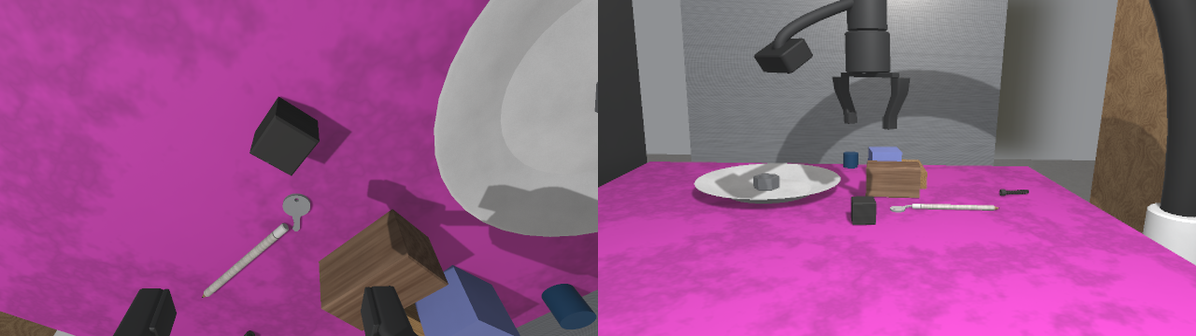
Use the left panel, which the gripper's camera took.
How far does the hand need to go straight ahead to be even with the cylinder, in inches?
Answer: approximately 4.3 inches
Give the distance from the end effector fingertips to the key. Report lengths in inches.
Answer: approximately 6.0 inches
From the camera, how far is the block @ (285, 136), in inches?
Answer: approximately 8.1 inches
